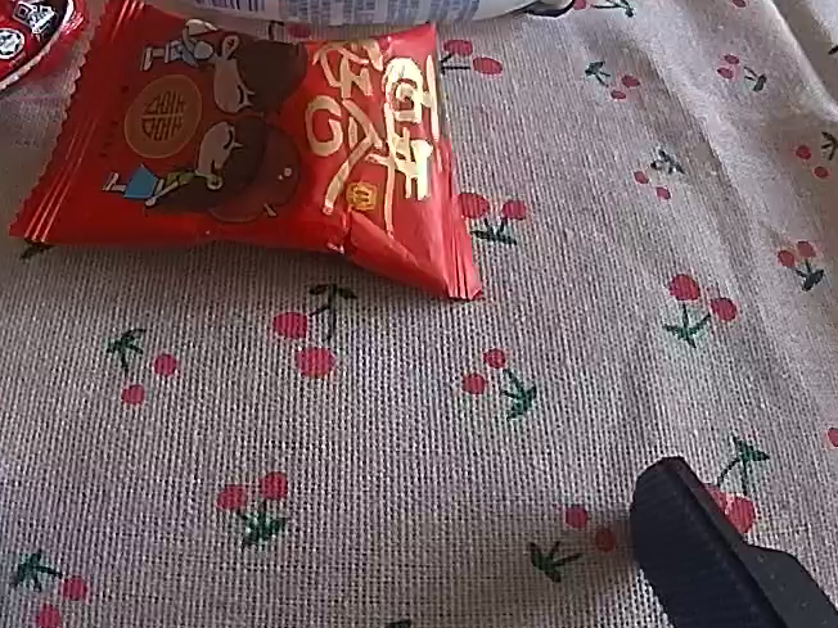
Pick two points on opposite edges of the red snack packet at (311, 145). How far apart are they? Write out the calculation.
Real size ≈ 7.2 cm
Endpoints: (65, 114), (452, 163)
Size in pixels = sqrt((452 - 65)^2 + (163 - 114)^2) = 390 px
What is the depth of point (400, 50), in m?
0.137
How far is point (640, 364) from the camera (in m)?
0.127
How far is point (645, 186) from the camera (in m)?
0.151
